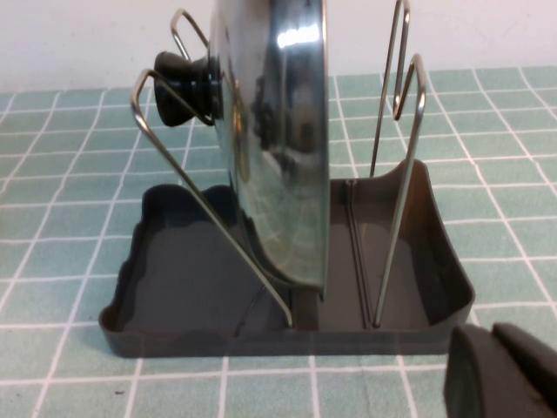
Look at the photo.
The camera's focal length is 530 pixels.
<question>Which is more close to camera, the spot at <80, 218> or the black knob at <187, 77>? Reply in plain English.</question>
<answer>It's the black knob at <187, 77>.</answer>
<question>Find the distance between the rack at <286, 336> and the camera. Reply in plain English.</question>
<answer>It's roughly 0.301 m from the lens.</answer>
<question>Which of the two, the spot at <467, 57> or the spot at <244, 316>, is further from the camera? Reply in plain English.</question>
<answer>The spot at <467, 57> is farther.</answer>
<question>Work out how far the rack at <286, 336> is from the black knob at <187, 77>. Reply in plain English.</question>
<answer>My estimate is 0.150 m.</answer>
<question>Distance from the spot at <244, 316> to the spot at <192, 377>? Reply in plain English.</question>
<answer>Around 0.050 m.</answer>
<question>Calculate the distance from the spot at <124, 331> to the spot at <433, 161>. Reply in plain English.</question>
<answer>~0.290 m</answer>
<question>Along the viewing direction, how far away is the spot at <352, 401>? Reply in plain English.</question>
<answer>About 0.288 m.</answer>
